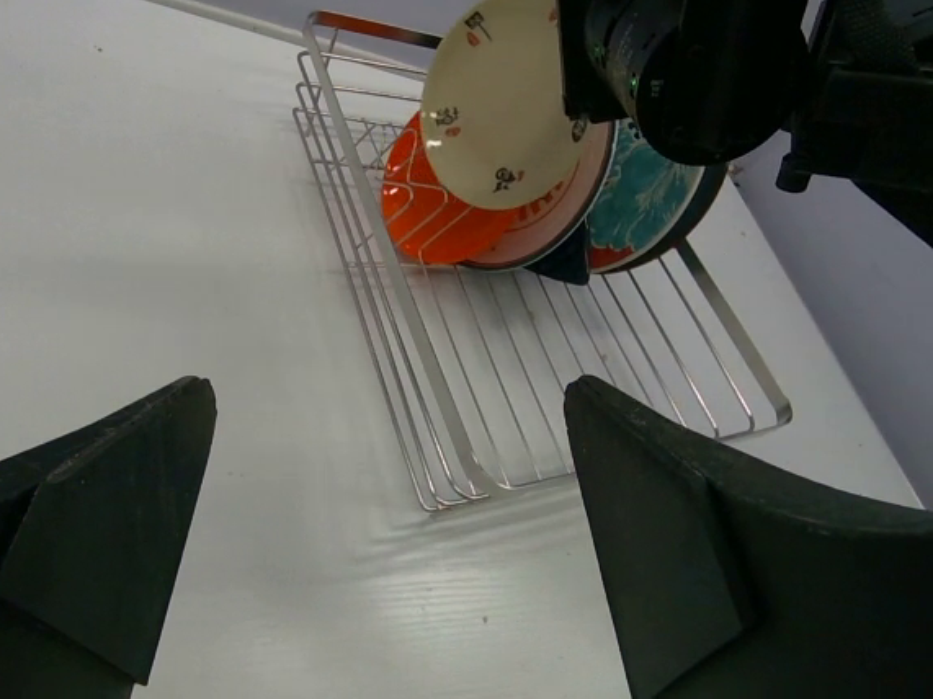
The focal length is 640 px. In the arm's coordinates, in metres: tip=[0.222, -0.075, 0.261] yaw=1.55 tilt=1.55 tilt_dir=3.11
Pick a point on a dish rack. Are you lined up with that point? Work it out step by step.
Dish rack: pixel (477, 351)
Spot straight below the gripper: (199, 619)
Gap right in the picture ≈ 0.182 m
Gap up in the picture ≈ 0.222 m
Picture right, in the arm's axes = (cos(yaw), sin(yaw)) = (cos(1.55), sin(1.55)) = (0.021, 1.000)
Picture up, in the arm's axes = (-sin(yaw), cos(yaw)) = (-1.000, 0.021)
Move = gap right × picture right + gap up × picture up = 0.182 × (0.021, 1.000) + 0.222 × (-1.000, 0.021) = (-0.218, 0.187) m
New position = tip + move = (0.222, -0.075) + (-0.218, 0.187) = (0.004, 0.112) m
Length of the move = √((-0.218)² + 0.187²) = 0.287 m
Lined up (within 0.02 m)? 0.287 ≥ 0.02, so no
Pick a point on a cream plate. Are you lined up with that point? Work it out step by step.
Cream plate: pixel (502, 142)
Spot straight below the gripper: (199, 619)
Gap right in the picture ≈ 0.137 m
Gap up in the picture ≈ 0.316 m
Picture right, in the arm's axes = (cos(yaw), sin(yaw)) = (cos(1.55), sin(1.55)) = (0.021, 1.000)
Picture up, in the arm's axes = (-sin(yaw), cos(yaw)) = (-1.000, 0.021)
Move = gap right × picture right + gap up × picture up = 0.137 × (0.021, 1.000) + 0.316 × (-1.000, 0.021) = (-0.313, 0.144) m
New position = tip + move = (0.222, -0.075) + (-0.313, 0.144) = (-0.091, 0.069) m
Length of the move = √((-0.313)² + 0.144²) = 0.345 m
Lined up (within 0.02 m)? 0.345 ≥ 0.02, so no
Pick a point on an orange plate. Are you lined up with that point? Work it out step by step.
Orange plate: pixel (433, 226)
Spot straight below the gripper: (199, 619)
Gap right in the picture ≈ 0.121 m
Gap up in the picture ≈ 0.300 m
Picture right, in the arm's axes = (cos(yaw), sin(yaw)) = (cos(1.55), sin(1.55)) = (0.021, 1.000)
Picture up, in the arm's axes = (-sin(yaw), cos(yaw)) = (-1.000, 0.021)
Move = gap right × picture right + gap up × picture up = 0.121 × (0.021, 1.000) + 0.300 × (-1.000, 0.021) = (-0.297, 0.127) m
New position = tip + move = (0.222, -0.075) + (-0.297, 0.127) = (-0.075, 0.052) m
Length of the move = √((-0.297)² + 0.127²) = 0.323 m
Lined up (within 0.02 m)? 0.323 ≥ 0.02, so no
